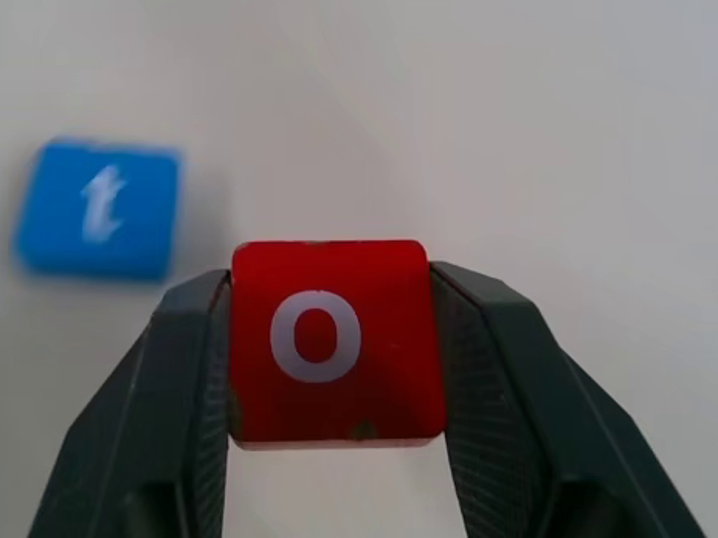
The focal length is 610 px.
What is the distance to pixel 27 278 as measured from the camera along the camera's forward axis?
0.406ft

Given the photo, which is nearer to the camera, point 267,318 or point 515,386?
point 515,386

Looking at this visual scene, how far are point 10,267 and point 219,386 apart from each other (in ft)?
0.242

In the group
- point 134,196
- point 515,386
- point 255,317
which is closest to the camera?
point 515,386

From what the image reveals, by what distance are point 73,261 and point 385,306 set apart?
0.232 feet

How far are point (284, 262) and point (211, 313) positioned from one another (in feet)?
0.075

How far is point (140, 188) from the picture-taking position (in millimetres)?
136

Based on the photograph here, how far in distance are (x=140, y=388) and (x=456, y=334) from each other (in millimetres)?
43

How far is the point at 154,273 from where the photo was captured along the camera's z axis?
128mm

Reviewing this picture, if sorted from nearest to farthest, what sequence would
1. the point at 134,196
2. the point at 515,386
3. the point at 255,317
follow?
the point at 515,386, the point at 255,317, the point at 134,196

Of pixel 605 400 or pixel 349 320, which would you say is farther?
pixel 349 320

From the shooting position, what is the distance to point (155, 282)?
0.129 m

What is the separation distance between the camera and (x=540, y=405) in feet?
0.217

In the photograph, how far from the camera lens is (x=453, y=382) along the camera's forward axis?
8.8 cm

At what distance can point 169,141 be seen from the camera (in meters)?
0.147

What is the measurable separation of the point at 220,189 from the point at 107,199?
2.6cm

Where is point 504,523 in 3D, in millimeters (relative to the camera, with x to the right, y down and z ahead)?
(16, 28, 70)

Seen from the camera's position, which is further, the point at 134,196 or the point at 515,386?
the point at 134,196

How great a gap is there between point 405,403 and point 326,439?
13 millimetres

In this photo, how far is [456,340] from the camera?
87 mm

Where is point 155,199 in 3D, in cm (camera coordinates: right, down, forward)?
(-4.7, -1.6, 13.6)

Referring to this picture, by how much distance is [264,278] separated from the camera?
3.81 inches

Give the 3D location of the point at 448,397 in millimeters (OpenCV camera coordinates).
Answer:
(13, 19, 91)
